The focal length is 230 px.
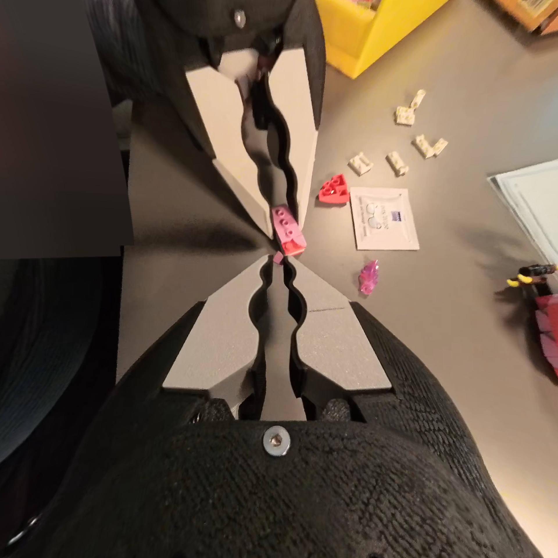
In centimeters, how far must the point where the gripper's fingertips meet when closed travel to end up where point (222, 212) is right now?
6.5

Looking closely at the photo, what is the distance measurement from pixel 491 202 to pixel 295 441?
261 mm

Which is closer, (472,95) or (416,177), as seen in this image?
(416,177)

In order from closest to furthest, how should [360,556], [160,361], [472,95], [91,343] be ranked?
[360,556], [160,361], [91,343], [472,95]

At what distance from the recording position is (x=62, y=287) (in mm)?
195

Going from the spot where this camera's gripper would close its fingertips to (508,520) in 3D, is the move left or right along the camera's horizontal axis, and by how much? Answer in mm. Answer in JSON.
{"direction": "right", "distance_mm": 42}

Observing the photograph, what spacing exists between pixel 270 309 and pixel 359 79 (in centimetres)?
25.6

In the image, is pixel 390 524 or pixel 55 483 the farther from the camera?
pixel 55 483

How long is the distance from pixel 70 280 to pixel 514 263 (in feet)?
1.215

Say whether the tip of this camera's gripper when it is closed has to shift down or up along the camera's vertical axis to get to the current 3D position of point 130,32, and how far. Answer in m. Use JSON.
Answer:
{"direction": "up", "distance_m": 0.149}

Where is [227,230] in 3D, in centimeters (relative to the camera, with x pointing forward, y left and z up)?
(17.8, 3.9, 3.7)

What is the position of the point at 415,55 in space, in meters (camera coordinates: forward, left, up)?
(0.260, -0.151, 0.248)

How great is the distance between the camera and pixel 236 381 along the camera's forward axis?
0.222ft

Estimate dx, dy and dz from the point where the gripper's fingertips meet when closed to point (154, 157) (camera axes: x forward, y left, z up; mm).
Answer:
(39, 102, 86)

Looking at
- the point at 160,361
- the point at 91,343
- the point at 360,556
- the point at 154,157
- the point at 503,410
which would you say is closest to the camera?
the point at 360,556

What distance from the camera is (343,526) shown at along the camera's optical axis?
3.9cm

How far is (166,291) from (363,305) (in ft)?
0.454

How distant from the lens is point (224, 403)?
0.060 metres

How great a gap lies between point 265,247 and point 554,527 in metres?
0.242

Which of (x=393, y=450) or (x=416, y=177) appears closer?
(x=393, y=450)

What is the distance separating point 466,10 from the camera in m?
0.295

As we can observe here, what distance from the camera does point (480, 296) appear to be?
0.177m

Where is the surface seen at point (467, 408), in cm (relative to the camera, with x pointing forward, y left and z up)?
(15.2, -12.2, -8.4)

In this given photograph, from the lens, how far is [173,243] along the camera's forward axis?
0.171m

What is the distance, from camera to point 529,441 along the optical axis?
148 mm

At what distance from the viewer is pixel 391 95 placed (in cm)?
23.7

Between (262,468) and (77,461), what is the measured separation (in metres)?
0.041
